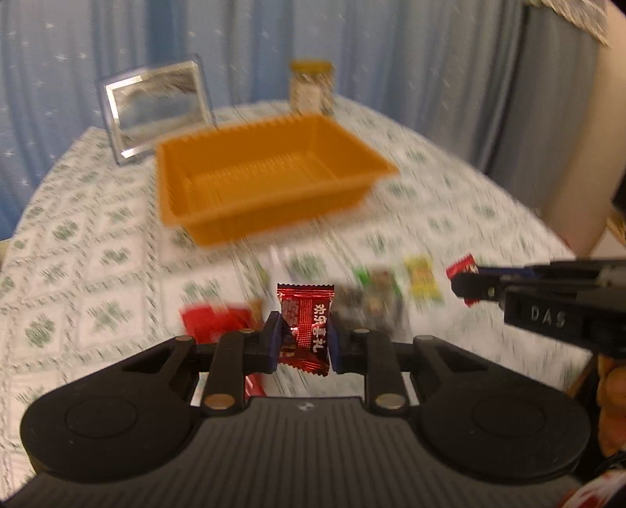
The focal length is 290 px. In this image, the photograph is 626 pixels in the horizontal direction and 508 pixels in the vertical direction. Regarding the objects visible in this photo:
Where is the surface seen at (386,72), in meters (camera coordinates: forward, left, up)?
(0.889, -0.295, 0.635)

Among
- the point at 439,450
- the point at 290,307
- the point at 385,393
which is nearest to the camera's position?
the point at 439,450

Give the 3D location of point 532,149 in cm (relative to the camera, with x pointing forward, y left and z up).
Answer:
(92.5, -98.6, 42.3)

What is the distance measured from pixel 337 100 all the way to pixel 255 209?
2.003 feet

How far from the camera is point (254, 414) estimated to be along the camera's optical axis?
2.21 inches

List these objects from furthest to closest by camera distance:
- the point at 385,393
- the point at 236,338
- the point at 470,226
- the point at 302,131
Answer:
the point at 302,131, the point at 470,226, the point at 236,338, the point at 385,393

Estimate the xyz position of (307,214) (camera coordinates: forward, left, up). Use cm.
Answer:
(33.4, -0.2, 3.8)

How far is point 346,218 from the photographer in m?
0.354

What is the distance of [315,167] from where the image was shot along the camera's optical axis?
442mm

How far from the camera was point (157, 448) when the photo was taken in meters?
0.041

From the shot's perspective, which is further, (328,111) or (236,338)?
(328,111)

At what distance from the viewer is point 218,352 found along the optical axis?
0.276 feet

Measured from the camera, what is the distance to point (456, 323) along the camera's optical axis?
242 mm

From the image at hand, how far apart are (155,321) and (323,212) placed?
22.1 centimetres

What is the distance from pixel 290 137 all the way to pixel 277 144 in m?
0.025

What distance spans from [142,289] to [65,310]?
100 millimetres

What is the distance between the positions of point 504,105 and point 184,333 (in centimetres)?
146.5

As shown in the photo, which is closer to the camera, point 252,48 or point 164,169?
point 164,169

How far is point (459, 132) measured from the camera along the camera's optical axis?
116.4 centimetres

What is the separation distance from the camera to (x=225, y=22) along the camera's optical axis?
0.566m

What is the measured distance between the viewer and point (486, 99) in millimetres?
1026

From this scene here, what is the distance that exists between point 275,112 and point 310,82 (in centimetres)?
15.1

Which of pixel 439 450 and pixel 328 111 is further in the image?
pixel 328 111
